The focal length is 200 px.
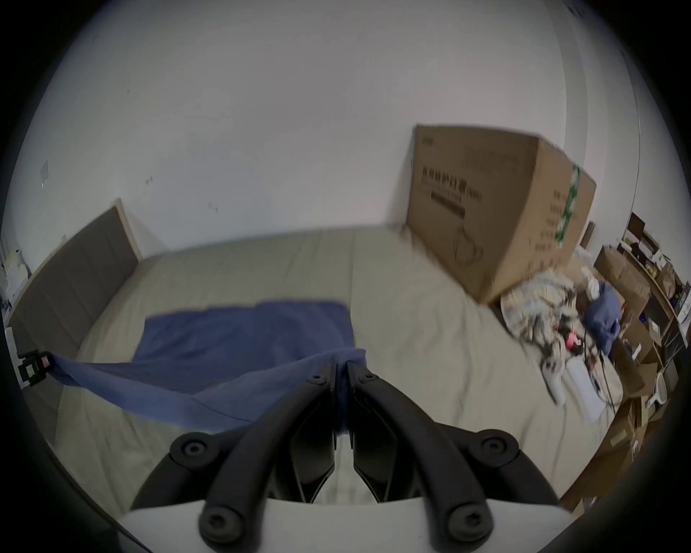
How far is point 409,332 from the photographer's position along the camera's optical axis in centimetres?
45.3

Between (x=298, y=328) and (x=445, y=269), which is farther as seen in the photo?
(x=445, y=269)

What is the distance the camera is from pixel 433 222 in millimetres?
739

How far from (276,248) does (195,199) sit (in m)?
0.476

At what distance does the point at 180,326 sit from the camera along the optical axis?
0.423 meters

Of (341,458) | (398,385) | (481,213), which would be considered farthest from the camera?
(481,213)

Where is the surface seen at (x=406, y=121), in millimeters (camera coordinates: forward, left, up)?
(685, -259, 661)

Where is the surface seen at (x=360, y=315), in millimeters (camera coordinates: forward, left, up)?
(495, -36, -95)

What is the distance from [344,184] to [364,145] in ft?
0.624

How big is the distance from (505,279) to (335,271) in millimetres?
511

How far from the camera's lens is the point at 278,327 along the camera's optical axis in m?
0.447

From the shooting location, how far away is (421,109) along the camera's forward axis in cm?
64.9

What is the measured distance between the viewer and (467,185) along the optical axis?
0.505 m

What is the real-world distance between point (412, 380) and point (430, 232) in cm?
59.9

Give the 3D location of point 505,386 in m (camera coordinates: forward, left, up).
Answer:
(0.313, -0.347, -0.236)

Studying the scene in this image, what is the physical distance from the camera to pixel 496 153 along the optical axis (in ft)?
1.192

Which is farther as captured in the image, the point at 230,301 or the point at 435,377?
the point at 230,301

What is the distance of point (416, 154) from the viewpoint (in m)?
0.760

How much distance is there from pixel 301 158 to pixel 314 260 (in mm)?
431

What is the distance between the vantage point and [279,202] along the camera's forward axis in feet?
2.713

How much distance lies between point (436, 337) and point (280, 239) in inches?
27.37

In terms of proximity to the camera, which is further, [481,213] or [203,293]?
[203,293]

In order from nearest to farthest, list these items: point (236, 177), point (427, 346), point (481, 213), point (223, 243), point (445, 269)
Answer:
point (427, 346) → point (481, 213) → point (445, 269) → point (236, 177) → point (223, 243)
